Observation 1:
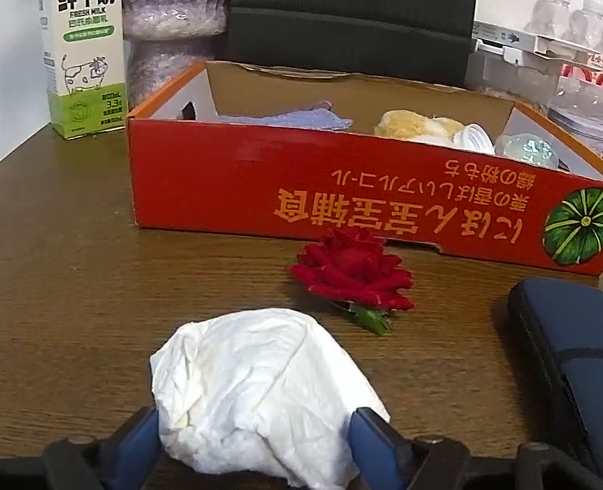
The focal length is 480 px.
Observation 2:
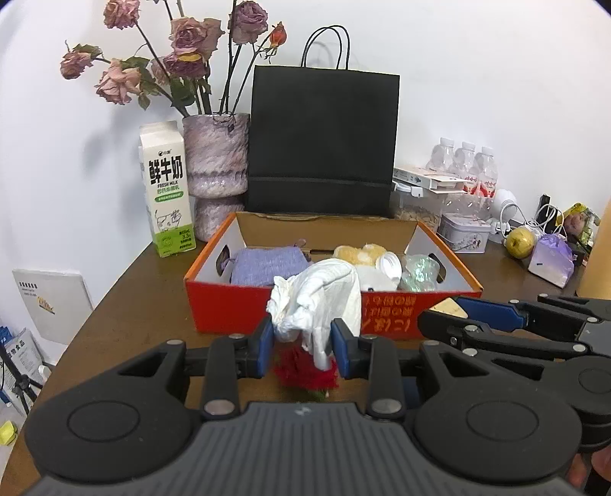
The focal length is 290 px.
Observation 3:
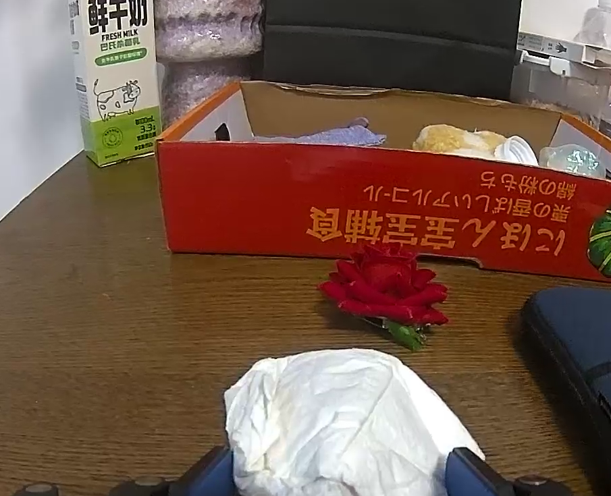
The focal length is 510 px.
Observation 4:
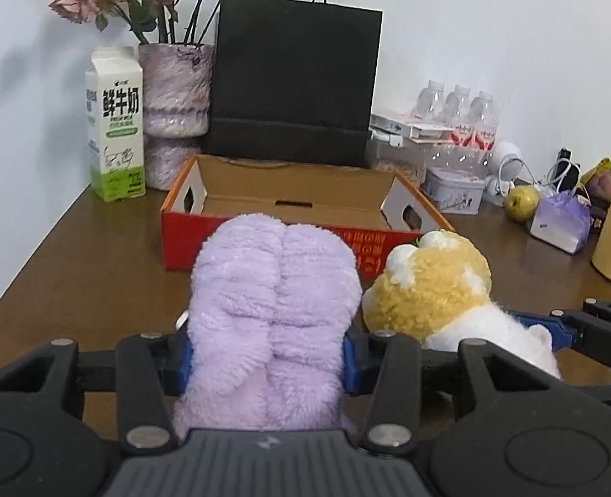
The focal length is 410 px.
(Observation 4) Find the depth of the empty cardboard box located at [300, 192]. 0.635 m
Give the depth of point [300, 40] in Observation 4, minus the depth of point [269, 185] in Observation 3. 0.293 m
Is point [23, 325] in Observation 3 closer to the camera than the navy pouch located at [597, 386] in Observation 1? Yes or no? No
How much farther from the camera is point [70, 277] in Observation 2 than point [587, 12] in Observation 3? 0.118 m
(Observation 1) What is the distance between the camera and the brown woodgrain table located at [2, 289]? 0.221 m
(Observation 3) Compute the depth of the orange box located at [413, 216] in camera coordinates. 0.273 m
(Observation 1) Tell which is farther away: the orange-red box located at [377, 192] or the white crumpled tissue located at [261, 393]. The orange-red box
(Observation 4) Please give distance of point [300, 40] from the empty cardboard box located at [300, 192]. 0.236 m
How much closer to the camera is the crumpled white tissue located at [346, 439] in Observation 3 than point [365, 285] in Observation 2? 0.196 m
